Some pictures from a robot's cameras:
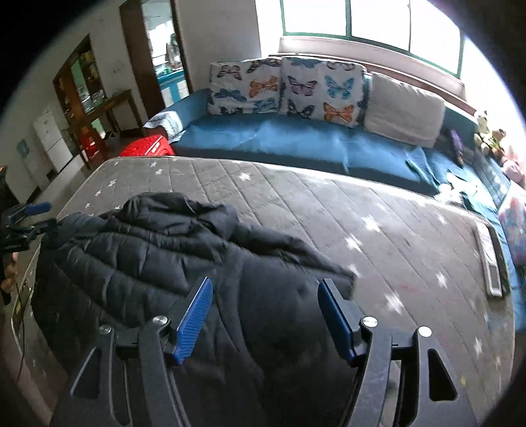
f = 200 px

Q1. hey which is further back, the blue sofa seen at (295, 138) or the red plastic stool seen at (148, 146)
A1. the blue sofa

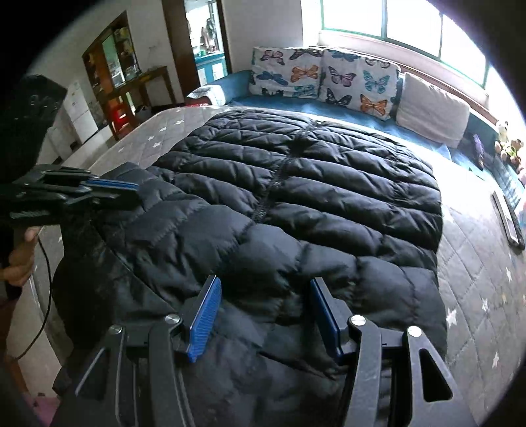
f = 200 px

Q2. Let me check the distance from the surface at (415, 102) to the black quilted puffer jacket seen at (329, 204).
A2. around 1.647 m

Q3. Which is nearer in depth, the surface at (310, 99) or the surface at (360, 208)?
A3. the surface at (360, 208)

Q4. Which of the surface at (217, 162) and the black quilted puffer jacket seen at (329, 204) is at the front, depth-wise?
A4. the black quilted puffer jacket seen at (329, 204)

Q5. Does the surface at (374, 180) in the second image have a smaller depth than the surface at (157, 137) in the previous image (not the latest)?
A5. yep

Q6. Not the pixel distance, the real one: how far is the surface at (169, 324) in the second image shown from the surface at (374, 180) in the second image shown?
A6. around 0.268 m

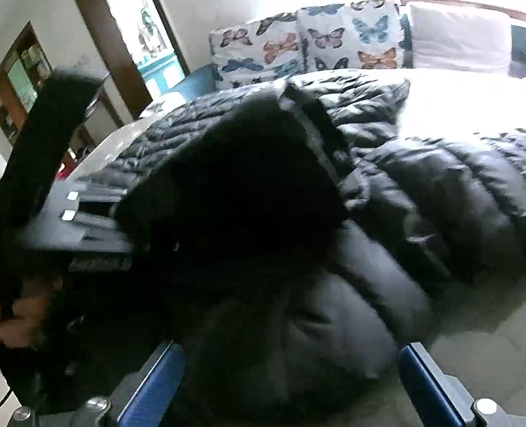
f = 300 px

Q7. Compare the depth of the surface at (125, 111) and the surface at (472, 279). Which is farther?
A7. the surface at (125, 111)

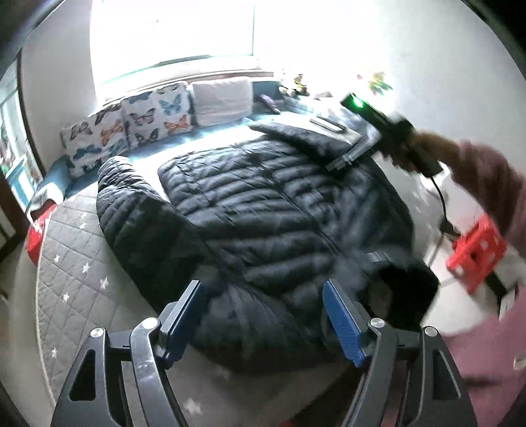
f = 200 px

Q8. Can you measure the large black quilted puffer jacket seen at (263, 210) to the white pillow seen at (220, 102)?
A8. around 1.858 m

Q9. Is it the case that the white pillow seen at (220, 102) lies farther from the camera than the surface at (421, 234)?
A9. yep

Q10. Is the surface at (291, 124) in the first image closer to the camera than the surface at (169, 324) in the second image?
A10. nope

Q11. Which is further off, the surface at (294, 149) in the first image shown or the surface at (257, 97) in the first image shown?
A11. the surface at (257, 97) in the first image shown

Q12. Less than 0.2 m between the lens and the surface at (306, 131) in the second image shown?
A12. nope

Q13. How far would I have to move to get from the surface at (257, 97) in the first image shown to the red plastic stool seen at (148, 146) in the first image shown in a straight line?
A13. around 0.985 m

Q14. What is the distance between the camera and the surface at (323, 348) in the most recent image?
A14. around 0.214 m

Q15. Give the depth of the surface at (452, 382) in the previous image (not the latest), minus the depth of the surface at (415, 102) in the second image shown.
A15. -0.934 m

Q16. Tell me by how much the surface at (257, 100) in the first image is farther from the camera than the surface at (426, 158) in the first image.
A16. around 0.441 m

